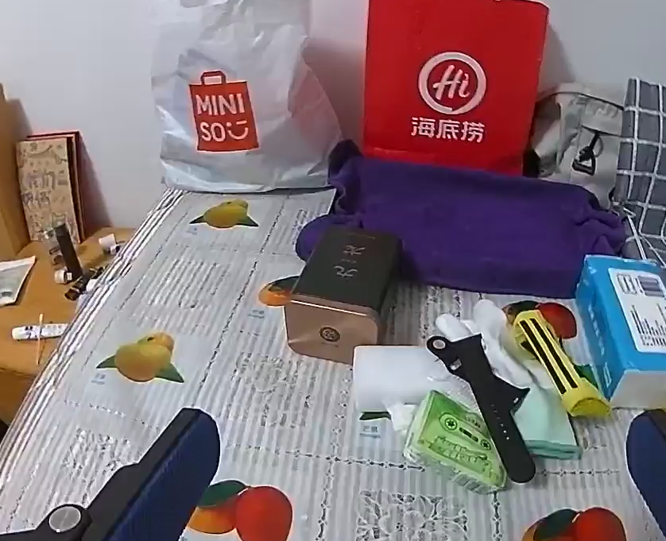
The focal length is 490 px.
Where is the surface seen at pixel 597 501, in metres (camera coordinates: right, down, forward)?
(0.195, 0.181, 0.304)

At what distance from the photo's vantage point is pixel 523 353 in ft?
1.24

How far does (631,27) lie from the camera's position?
586 millimetres

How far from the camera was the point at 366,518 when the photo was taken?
314mm

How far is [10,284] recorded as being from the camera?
2.577 ft

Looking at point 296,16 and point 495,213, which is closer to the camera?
point 296,16

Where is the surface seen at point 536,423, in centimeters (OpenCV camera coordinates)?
(15.2, 11.8, 33.5)

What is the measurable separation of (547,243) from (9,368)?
31.85 inches

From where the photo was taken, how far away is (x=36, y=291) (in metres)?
0.78

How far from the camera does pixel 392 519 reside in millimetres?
313

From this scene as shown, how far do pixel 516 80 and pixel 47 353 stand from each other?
77.7 cm

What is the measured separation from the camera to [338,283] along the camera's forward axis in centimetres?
42.0

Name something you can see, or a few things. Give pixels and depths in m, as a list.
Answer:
- black watch strap (486, 398): 0.354 m

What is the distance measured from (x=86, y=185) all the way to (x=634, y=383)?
0.98 meters

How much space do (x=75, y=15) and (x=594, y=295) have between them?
913 millimetres

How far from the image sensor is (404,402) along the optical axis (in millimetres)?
370

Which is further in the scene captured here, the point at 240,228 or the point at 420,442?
the point at 240,228

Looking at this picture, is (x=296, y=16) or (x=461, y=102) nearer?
(x=296, y=16)
